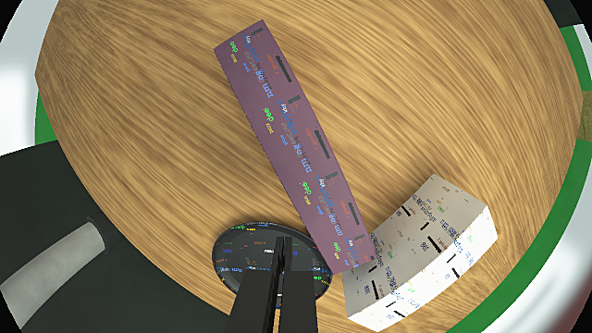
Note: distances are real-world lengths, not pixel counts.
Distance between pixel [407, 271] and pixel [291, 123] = 0.145 m
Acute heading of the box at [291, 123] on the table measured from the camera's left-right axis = 63 deg
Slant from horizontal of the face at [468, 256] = 0 deg
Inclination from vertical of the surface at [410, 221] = 0 deg
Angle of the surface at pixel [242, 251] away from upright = 90 deg
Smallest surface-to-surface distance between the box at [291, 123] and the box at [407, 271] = 0.011 m
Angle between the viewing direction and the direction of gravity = 15 deg
